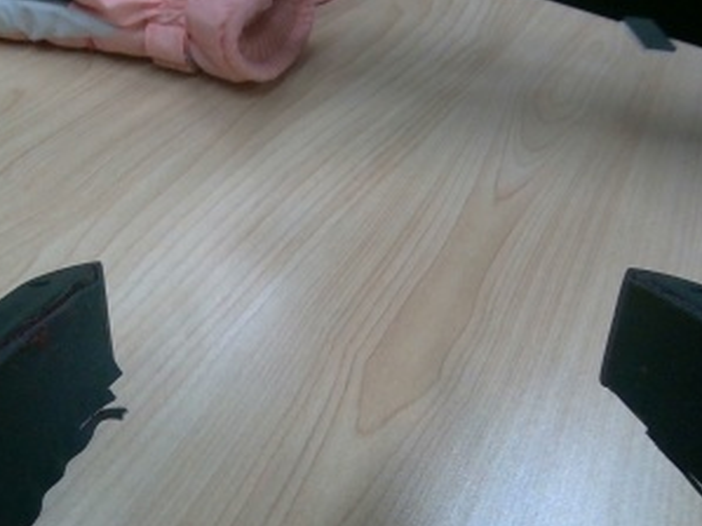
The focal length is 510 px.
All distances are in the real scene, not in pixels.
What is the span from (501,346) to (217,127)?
0.159 m

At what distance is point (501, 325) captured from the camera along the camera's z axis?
18.7cm

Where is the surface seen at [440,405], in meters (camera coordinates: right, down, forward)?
(0.028, 0.045, 0.162)

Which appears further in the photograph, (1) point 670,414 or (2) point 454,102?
(2) point 454,102

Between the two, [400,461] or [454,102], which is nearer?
[400,461]

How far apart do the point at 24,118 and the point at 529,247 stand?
0.232 m

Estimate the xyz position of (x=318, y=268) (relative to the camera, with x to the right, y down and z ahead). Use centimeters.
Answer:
(-1.3, 0.2, 19.1)

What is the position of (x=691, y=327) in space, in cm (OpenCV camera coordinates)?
(4.9, 0.9, 7.8)

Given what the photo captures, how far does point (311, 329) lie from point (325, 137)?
0.361 ft

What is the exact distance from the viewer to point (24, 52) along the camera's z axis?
25.9cm

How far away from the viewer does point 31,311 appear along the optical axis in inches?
2.46

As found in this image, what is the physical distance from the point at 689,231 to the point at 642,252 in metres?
0.031

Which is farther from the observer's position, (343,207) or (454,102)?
(454,102)

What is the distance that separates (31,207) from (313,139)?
0.409 feet

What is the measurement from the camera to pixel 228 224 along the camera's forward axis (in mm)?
200

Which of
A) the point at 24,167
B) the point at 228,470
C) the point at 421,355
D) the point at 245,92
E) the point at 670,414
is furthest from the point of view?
the point at 245,92

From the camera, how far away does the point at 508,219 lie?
225 millimetres

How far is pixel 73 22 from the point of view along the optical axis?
0.246 metres

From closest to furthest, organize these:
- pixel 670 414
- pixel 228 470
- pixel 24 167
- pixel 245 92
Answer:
pixel 670 414, pixel 228 470, pixel 24 167, pixel 245 92

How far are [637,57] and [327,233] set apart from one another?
27.1 centimetres

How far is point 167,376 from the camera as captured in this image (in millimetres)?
154

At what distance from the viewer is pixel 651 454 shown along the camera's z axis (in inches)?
6.38

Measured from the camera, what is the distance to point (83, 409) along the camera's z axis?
2.73 inches
